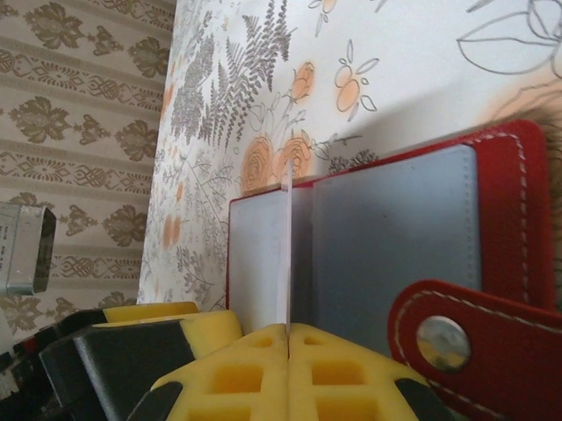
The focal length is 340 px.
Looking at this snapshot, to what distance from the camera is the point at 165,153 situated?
0.443 m

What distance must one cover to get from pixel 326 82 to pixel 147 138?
497 millimetres

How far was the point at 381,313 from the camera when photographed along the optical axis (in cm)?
9.7

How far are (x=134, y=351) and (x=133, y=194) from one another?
488mm

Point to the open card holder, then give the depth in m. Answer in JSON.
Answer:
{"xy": [513, 202], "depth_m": 0.070}

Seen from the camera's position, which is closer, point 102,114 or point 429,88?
point 429,88

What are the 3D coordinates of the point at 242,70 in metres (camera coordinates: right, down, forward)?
(-0.028, -0.096, 0.234)

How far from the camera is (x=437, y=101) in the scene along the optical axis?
9.7 centimetres

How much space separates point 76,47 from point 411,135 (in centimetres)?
58.9

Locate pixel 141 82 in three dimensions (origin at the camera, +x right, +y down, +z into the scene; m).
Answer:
(-0.235, -0.213, 0.565)

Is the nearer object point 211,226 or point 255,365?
point 255,365

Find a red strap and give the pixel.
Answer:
(443,337)

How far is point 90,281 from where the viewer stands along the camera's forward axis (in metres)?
0.536

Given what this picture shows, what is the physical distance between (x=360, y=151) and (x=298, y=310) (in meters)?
0.062

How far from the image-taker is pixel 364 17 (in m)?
0.129

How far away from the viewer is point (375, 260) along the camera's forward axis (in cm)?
10.0

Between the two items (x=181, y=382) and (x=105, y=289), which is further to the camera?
(x=105, y=289)

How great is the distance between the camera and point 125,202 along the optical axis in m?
0.559

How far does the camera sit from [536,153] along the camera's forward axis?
6.7 cm
